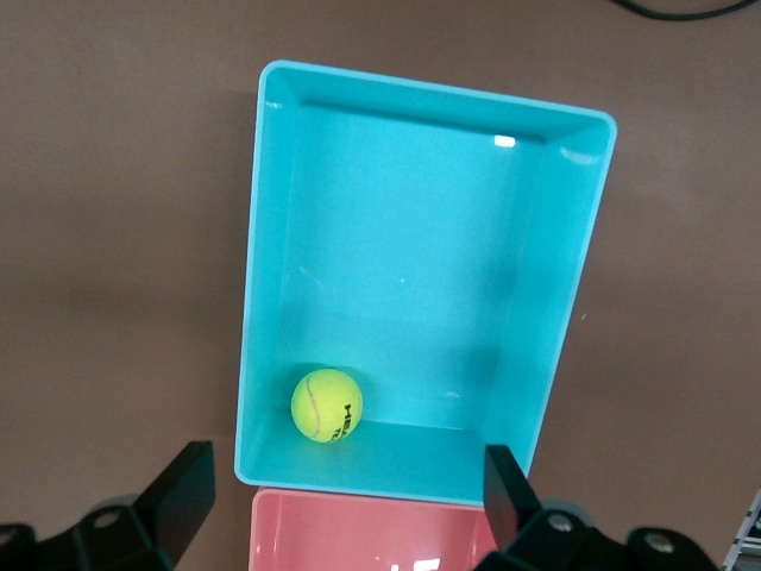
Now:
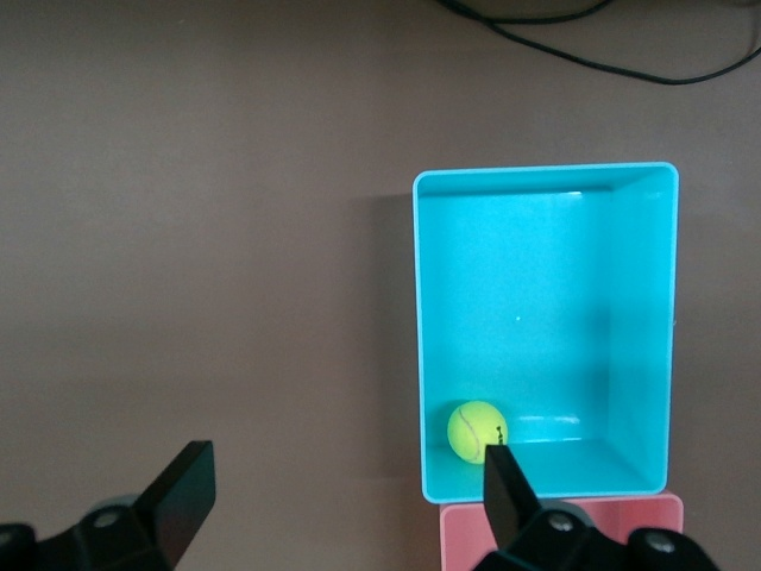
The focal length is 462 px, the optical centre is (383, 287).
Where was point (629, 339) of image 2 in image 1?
[523, 328]
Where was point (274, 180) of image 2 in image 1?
[105, 40]
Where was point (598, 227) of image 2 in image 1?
[519, 186]
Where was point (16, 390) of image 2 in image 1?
out of view
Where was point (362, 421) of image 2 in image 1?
[197, 370]
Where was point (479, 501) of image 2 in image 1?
[300, 490]
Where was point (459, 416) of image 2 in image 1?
[305, 386]
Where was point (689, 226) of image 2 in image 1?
[625, 205]
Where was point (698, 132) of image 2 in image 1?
[665, 88]
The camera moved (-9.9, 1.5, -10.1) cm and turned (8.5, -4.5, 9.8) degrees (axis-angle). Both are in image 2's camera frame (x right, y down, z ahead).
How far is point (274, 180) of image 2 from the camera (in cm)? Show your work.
Same point in image 1: (105, 40)
Lens distortion: small
Corrected for the turn = (105, 40) rotated by (-8.5, 4.5, -9.8) degrees = (138, 172)
Parallax in x = 138 - 274 = -136 px
Pixels from centre = 138 - 383 = -245 px
Depth = (focal length * move right - pixels from centre * move ahead) / parallax = (462 * (-9.9) - (-245) * (-10.1)) / (-136) = (-4573.8 - 2474.5) / (-136) = -7048.3 / (-136) = 51.8 cm
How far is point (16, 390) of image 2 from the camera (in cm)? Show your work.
Same point in image 1: out of view, so can't triangulate
Estimated depth ~ 53.9 cm
